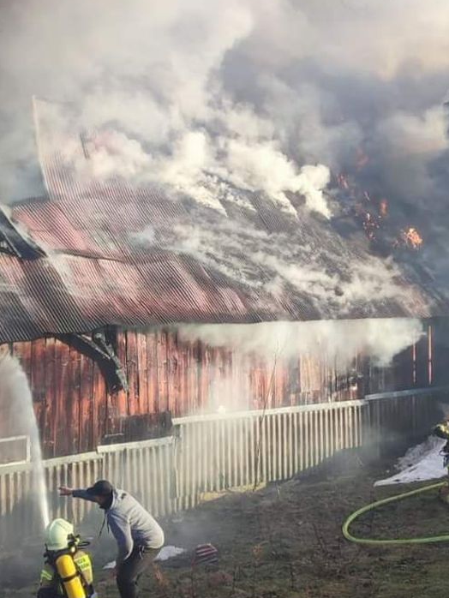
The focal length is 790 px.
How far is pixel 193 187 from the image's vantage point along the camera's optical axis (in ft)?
61.1

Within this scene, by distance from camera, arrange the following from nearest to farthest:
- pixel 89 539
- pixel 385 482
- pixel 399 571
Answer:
1. pixel 399 571
2. pixel 89 539
3. pixel 385 482

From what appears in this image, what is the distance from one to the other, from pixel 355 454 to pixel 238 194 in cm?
679

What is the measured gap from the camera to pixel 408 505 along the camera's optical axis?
1315cm

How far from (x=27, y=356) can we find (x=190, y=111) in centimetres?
954

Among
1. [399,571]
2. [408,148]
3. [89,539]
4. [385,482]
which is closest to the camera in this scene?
[399,571]

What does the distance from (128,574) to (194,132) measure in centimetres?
1327

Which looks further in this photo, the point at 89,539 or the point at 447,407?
the point at 447,407

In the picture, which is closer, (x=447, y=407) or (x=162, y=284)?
(x=162, y=284)

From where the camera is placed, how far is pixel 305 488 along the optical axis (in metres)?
15.9

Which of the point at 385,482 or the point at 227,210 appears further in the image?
the point at 227,210

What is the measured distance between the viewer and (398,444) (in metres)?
19.2

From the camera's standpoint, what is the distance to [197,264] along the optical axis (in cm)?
1643

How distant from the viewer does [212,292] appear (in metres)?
15.8

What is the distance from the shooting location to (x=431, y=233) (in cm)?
2232

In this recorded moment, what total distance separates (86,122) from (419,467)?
10.6m

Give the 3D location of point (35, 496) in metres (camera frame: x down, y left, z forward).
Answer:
(3.21, 3.07, 12.67)

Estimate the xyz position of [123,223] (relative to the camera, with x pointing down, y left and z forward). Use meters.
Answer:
(-1.57, 2.11, 16.50)

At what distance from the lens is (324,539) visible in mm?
11860

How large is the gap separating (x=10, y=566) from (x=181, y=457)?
156 inches

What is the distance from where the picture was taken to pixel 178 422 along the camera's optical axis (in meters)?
14.8

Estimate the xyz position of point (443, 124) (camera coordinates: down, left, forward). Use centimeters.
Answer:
(-517, -649, 2394)

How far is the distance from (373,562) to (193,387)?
5690 mm
